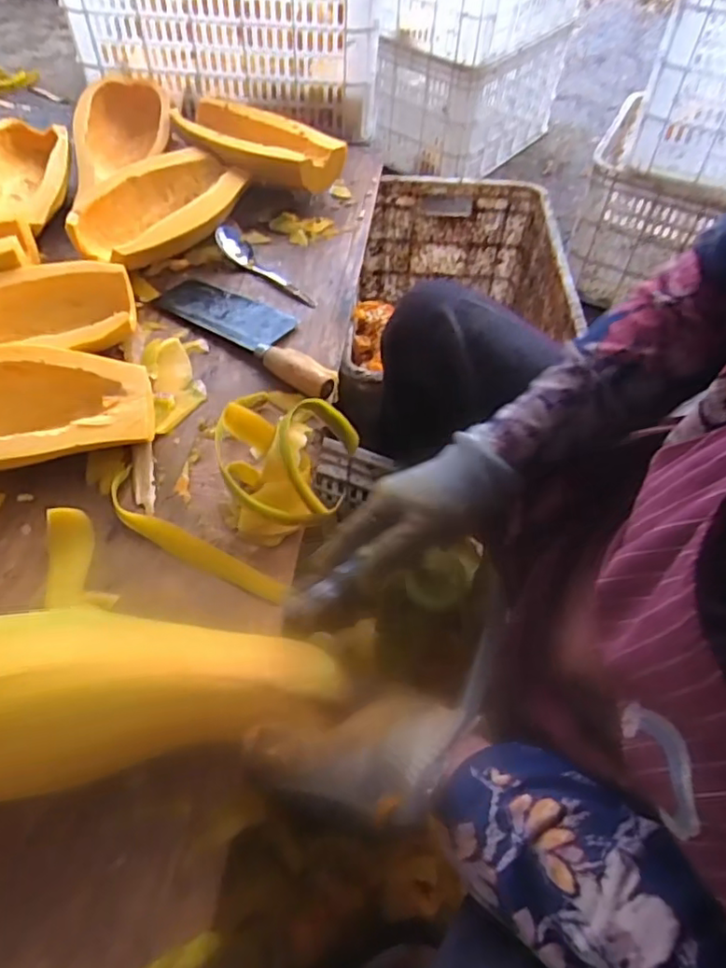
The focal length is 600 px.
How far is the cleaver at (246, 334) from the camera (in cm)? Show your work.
Opposite edges: (164, 291), (336, 394)
Physical span parallel to the image plane ≈ 23.2 cm
Span in the image = √((336 − 164)² + (394 − 291)²) = 200 px
Distance from the camera = focal length × physical span ÷ span in the image = 600 × 23.2 ÷ 200 = 69.6 cm
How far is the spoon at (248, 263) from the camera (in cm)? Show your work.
Opposite edges: (224, 224), (310, 308)
Physical span parallel to the image plane ≈ 15.1 cm
Span in the image = √((310 − 224)² + (308 − 224)²) = 120 px
Distance from the camera = focal length × physical span ÷ span in the image = 600 × 15.1 ÷ 120 = 75.5 cm
